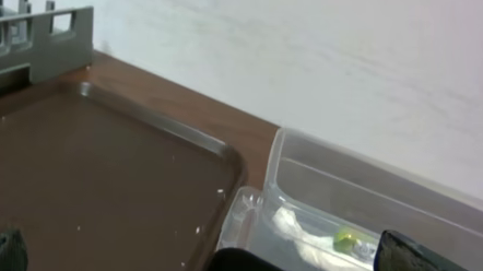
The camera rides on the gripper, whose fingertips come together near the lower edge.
Question: Robot, how far are your fingertips from the brown tray at 83,171 (cm)?
Answer: 30.7 centimetres.

